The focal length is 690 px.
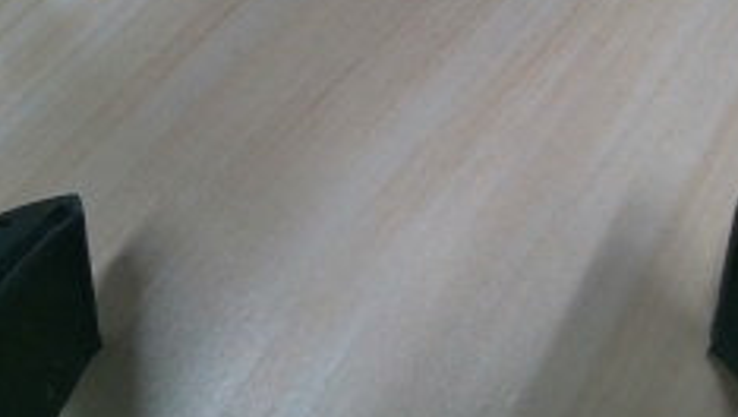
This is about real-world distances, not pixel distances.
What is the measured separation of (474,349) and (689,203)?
0.143 feet

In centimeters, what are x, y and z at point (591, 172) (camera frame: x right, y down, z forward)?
(3.6, -0.6, 11.3)

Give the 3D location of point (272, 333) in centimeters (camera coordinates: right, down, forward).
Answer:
(-1.4, 1.8, 9.9)

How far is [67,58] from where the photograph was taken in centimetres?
11.8

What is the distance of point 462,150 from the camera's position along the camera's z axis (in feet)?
0.374

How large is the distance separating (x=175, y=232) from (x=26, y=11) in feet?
0.179

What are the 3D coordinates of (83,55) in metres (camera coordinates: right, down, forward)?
(-0.051, -0.027, 0.118)

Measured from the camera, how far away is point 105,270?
0.335ft

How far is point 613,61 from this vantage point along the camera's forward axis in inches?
4.86

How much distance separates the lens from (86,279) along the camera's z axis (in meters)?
0.082

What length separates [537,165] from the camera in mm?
114

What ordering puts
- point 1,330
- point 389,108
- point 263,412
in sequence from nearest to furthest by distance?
point 1,330
point 263,412
point 389,108

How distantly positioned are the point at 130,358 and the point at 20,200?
0.104 ft

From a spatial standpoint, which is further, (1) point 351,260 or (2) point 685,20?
(2) point 685,20

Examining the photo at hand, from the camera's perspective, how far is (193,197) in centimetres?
10.8

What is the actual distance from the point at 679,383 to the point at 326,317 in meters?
0.051

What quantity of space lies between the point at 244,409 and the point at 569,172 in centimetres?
6.3

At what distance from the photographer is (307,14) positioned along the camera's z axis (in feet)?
0.409

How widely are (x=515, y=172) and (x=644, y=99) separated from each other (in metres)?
0.028

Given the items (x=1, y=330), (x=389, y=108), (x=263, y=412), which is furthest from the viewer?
(x=389, y=108)

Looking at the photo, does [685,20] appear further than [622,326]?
Yes

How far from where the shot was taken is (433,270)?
105 millimetres
